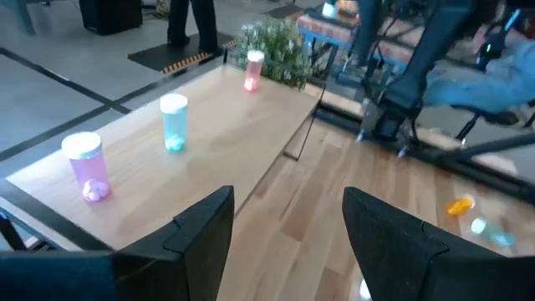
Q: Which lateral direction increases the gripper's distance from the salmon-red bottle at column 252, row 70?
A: right
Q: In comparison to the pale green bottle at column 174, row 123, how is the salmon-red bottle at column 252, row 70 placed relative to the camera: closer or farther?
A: farther
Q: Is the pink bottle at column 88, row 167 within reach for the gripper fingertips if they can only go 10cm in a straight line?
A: No.
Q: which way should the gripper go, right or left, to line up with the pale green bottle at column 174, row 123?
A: left
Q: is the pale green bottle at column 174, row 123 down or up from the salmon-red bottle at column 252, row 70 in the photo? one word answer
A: down
